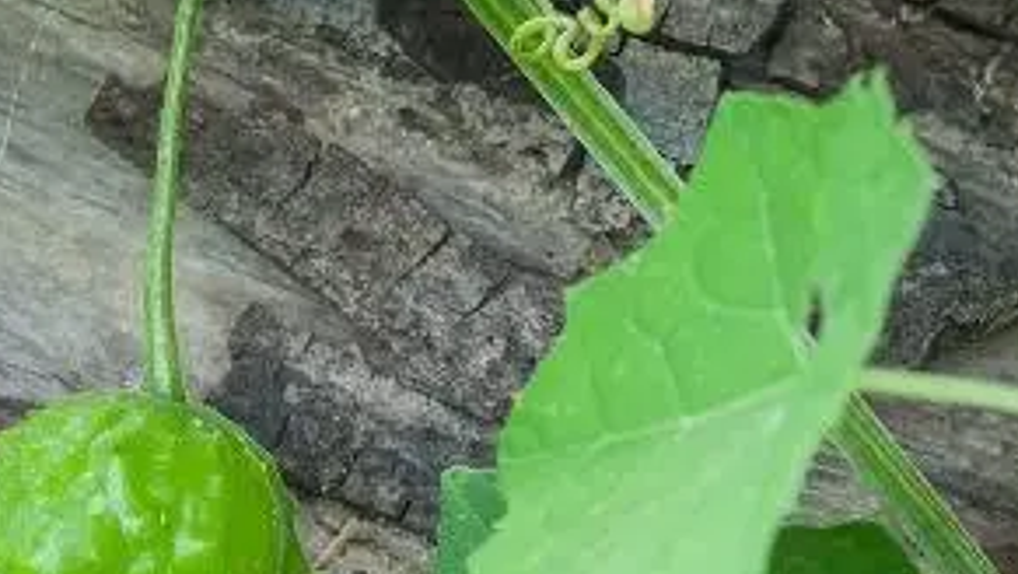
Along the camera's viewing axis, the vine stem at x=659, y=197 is 54.0cm out.
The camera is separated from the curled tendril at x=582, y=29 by 55.9cm.
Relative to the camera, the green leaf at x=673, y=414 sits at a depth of 45.4cm.
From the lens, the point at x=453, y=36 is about 57.0cm away.
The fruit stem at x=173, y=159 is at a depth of 55.4cm.
